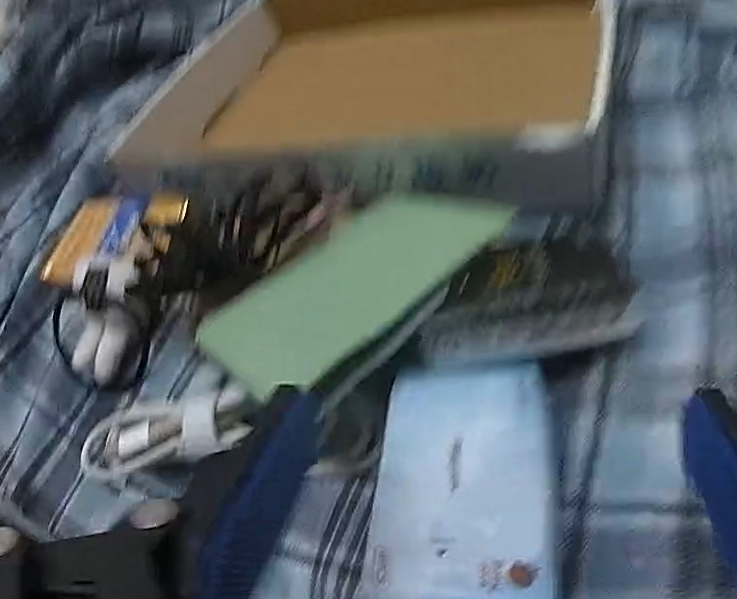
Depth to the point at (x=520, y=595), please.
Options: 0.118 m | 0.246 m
0.118 m
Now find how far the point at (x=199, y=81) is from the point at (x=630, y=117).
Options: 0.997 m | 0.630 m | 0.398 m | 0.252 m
0.252 m
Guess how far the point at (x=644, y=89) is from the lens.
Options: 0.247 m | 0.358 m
0.247 m
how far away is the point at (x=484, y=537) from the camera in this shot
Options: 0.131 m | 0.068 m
0.131 m
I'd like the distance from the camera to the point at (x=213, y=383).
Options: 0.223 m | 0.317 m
0.223 m
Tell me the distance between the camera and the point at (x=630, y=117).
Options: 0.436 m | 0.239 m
0.239 m
